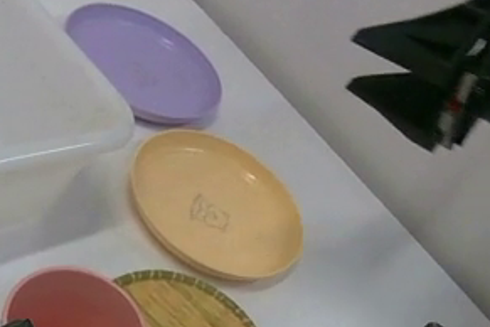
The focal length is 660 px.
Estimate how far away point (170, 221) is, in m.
0.658
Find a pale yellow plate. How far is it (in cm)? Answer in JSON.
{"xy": [209, 201], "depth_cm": 70.7}
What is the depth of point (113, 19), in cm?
82.0
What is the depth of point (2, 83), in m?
0.596
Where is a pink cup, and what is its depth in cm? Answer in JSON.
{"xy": [86, 319], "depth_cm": 42.5}
